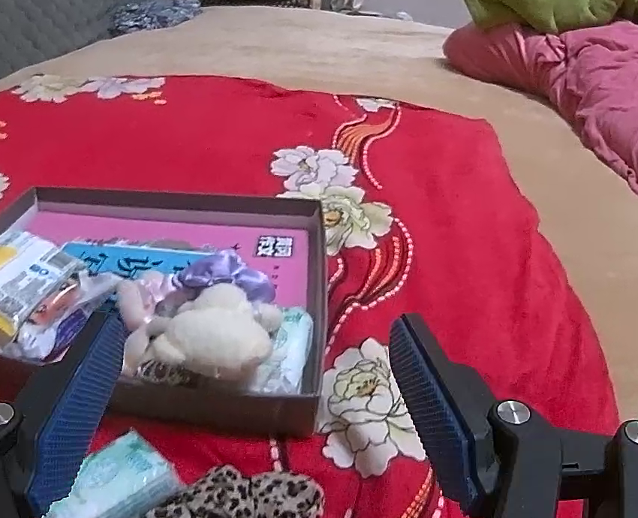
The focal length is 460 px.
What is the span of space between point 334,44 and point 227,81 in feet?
1.790

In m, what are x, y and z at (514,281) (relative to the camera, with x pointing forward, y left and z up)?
(0.389, -0.175, -0.024)

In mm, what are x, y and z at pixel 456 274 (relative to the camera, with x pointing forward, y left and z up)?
(396, -121, -16)

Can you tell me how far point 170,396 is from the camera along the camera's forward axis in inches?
9.41

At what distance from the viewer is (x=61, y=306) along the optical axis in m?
0.275

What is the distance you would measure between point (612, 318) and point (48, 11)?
130.9 centimetres

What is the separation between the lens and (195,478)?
9.10 inches

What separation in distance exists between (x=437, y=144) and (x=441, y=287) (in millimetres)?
293

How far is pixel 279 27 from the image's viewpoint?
4.284ft

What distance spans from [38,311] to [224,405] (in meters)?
0.139

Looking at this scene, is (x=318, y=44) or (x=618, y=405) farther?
(x=318, y=44)

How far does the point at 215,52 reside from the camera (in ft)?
3.204

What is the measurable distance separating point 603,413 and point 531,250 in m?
0.185

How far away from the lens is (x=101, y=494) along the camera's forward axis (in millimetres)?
182

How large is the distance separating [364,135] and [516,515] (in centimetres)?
58.6

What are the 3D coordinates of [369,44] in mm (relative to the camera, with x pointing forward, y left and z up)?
(1177, -152, 583)

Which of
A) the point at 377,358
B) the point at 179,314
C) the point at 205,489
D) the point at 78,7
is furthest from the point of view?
the point at 78,7

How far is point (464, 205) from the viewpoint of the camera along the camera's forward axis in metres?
0.490

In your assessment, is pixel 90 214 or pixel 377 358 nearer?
pixel 377 358

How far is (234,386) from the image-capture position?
242 mm

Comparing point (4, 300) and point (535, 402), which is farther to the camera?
point (535, 402)

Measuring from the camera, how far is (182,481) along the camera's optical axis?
0.207 meters

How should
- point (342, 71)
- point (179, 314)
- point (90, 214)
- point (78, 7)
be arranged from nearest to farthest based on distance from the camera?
point (179, 314) < point (90, 214) < point (342, 71) < point (78, 7)
